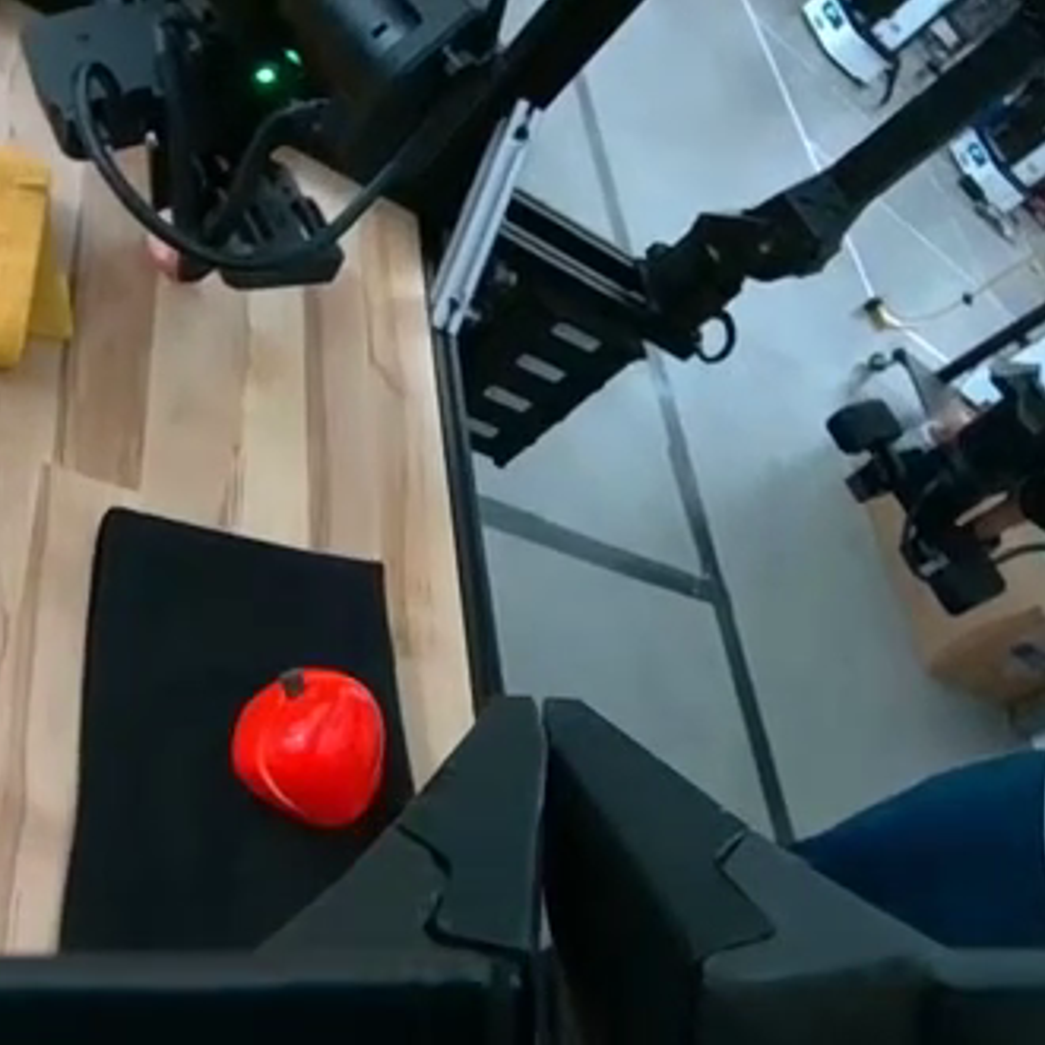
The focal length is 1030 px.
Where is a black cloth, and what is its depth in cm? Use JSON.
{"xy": [220, 609], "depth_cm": 44.4}
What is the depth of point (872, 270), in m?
4.482
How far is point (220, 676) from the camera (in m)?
0.430
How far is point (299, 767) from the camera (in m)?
0.394
